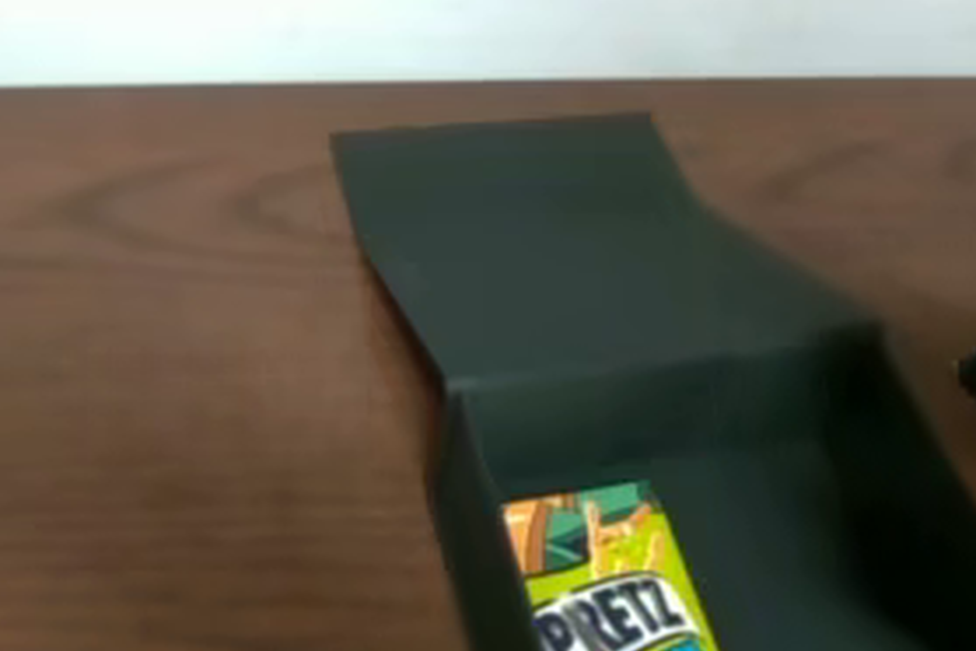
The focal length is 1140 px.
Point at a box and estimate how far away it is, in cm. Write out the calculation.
Location: (648, 358)
Endpoints: (439, 531), (908, 402)
Size in the image = √((908 − 439)² + (531 − 402)²) = 486 px
Real size ≈ 21.6 cm
Distance = focal length × real size ÷ size in the image = 1140 × 21.6 ÷ 486 = 50.7 cm
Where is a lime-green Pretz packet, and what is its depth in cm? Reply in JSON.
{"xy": [627, 642], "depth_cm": 46.2}
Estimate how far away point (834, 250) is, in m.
0.657
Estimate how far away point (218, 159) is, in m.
0.628
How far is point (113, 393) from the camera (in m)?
0.520
